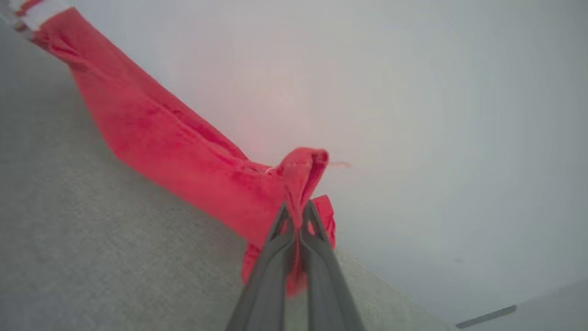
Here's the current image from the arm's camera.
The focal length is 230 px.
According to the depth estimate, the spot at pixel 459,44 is 8 inches from the camera.
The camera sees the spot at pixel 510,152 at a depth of 9 inches.
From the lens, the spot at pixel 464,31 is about 8 inches away.
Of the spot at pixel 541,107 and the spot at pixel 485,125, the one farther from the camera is the spot at pixel 485,125.
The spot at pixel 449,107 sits 10 inches from the camera.
